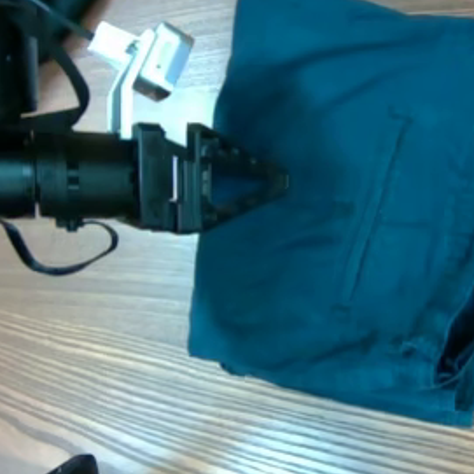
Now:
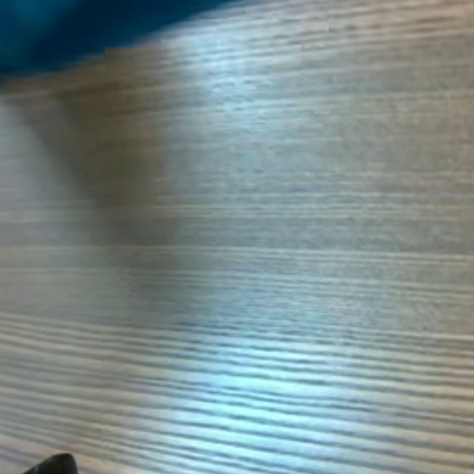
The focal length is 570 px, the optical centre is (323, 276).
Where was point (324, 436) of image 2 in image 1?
[398, 463]
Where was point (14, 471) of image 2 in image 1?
[138, 471]
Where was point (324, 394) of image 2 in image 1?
[405, 432]
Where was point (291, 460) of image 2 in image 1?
out of view
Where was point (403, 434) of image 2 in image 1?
[454, 466]
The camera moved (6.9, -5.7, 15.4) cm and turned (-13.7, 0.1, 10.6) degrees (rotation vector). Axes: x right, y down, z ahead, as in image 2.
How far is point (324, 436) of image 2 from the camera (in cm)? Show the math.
Match in image 1: (398, 463)
Lens distortion: small
Without the rotation = (398, 463) rotated by (13.7, -0.1, -10.6) degrees = (413, 305)
Disparity in y = 305 - 436 = -131 px
Pixels from centre = 305 - 276 = 29 px
Depth = (focal length * move down - pixels from centre * move ahead) / disparity = (570 * (-5.7) - 29 * 15.4) / (-131) = (-3249 - 446.6) / (-131) = -3695.6 / (-131) = 28.2 cm
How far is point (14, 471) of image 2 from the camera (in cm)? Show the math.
Match in image 1: (138, 471)
Lens distortion: small
Without the rotation = (138, 471) rotated by (13.7, -0.1, -10.6) degrees = (172, 357)
Disparity in x = 172 - 14 = 158 px
Pixels from centre = 172 - 323 = -151 px
Depth = (focal length * move right - pixels from centre * move ahead) / disparity = (570 * 6.9 - (-151) * 15.4) / 158 = (3933 - (-2325.4)) / 158 = 6258.4 / 158 = 39.6 cm
